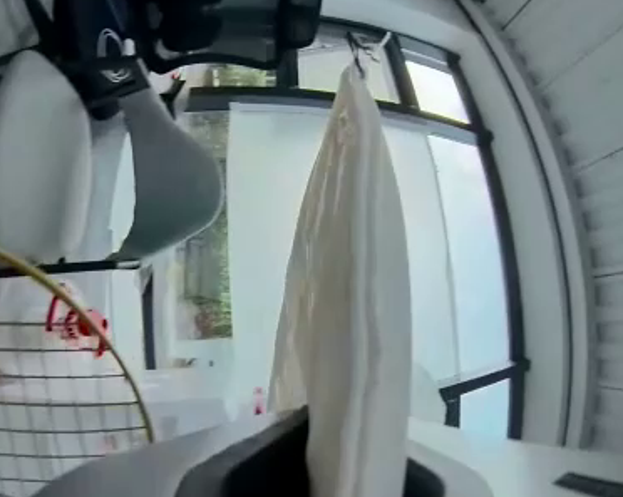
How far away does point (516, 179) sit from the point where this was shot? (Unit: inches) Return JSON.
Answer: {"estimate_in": 56.5}
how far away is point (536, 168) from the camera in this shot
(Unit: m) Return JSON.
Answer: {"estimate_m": 1.301}
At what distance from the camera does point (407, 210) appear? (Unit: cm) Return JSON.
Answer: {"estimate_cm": 141.0}
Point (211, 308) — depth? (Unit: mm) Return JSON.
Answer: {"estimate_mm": 1086}
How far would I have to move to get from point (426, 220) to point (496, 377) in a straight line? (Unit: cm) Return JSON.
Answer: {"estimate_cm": 107.7}
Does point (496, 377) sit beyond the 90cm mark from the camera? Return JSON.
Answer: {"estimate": true}
